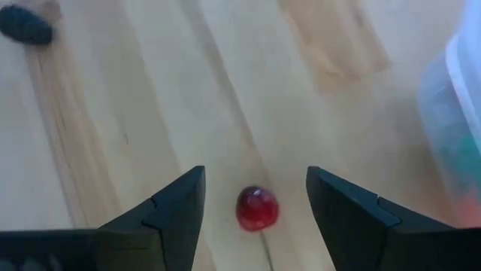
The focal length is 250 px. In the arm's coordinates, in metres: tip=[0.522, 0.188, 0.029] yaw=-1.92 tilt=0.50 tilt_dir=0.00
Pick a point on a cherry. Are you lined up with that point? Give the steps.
Cherry: at (257, 208)
Spot straight below the gripper: (267, 173)
Error right in the image: about -0.004 m
Error up in the image: about -0.016 m
Image right, in the arm's axes = (cos(yaw), sin(yaw)) = (cos(-1.92), sin(-1.92)) = (-0.342, -0.940)
Image up, in the arm's axes = (-sin(yaw), cos(yaw)) = (0.940, -0.342)
Move = error right * image right + error up * image up = -0.004 * (-0.342, -0.940) + (-0.016) * (0.940, -0.342) = (-0.014, 0.009) m
New position = tip + move = (0.522, 0.188) + (-0.014, 0.009) = (0.508, 0.197) m
Length of the move = sqrt((-0.014)^2 + 0.009^2) = 0.017 m
Lined up (within 0.02 m)? 0.017 < 0.02, so yes
